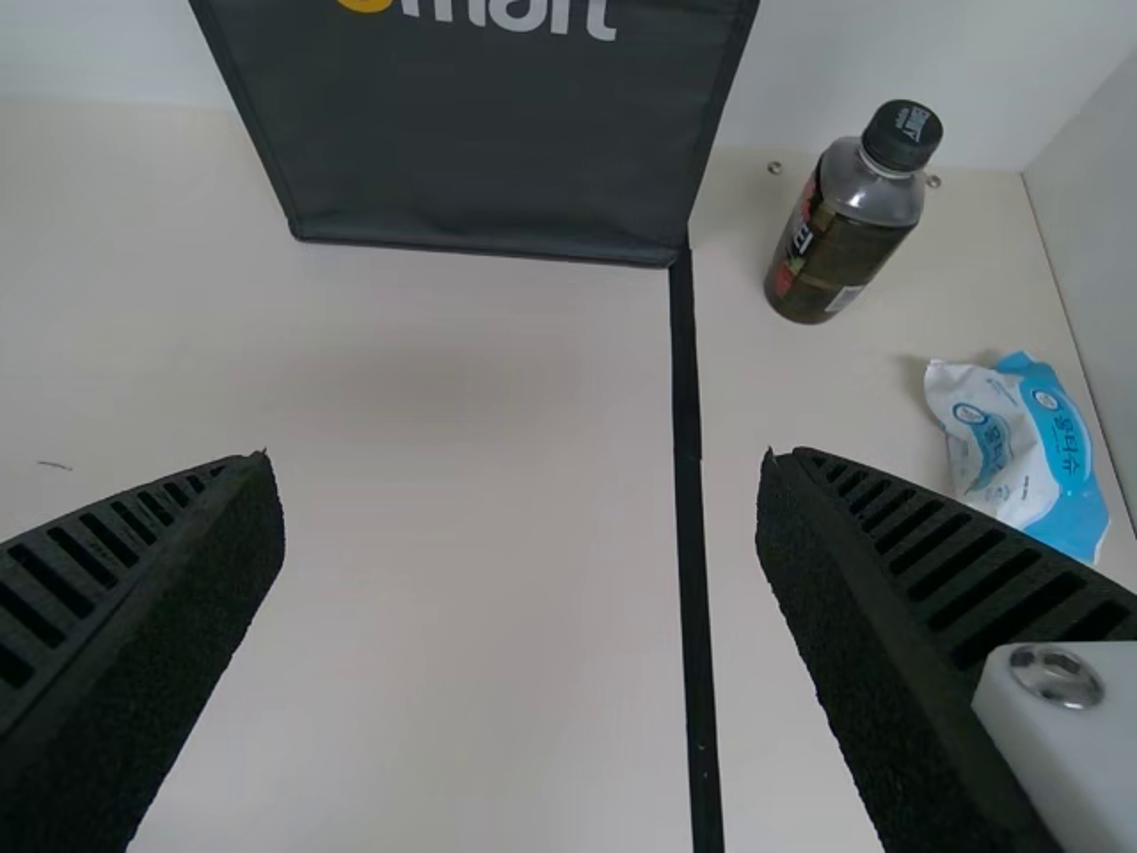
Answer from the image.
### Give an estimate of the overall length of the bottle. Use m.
0.163 m.

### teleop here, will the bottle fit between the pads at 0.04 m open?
No.

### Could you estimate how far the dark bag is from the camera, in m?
0.429 m.

